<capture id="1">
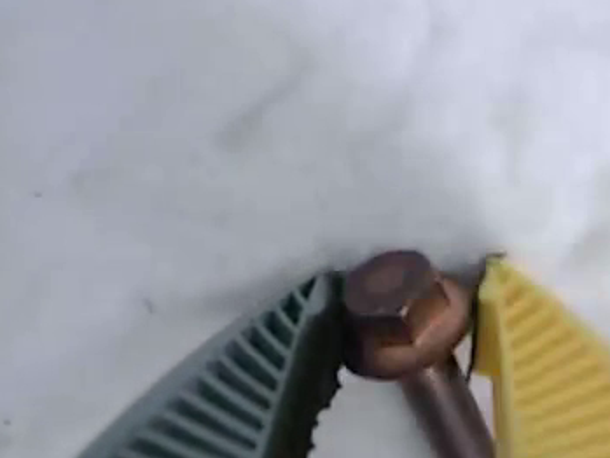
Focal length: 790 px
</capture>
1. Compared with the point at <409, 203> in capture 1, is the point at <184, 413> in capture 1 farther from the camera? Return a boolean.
false
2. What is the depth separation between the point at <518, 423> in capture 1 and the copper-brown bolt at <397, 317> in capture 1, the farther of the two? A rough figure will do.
1 inch
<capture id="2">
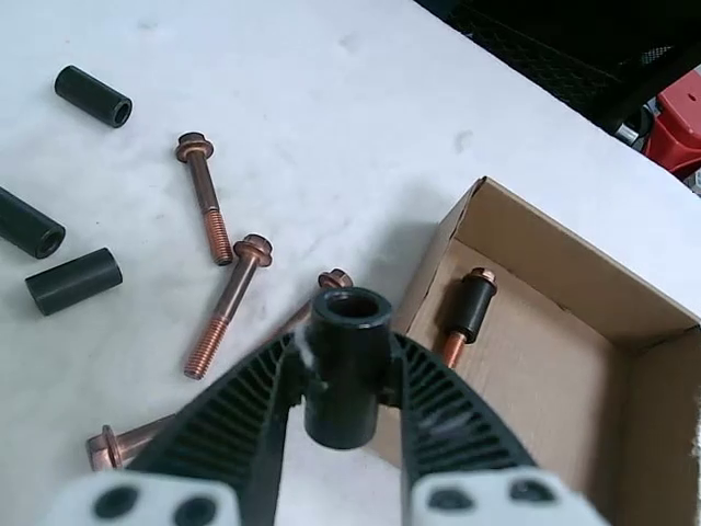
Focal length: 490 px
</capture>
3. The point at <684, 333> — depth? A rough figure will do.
11 inches
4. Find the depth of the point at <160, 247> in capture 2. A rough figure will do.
10 inches
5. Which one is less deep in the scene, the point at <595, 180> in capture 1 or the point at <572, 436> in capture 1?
the point at <572, 436> in capture 1
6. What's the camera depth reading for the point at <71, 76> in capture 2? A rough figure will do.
10 inches
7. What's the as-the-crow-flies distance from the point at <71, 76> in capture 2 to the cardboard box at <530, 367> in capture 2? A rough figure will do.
12 inches
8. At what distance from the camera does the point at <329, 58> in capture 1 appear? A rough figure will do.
5 inches
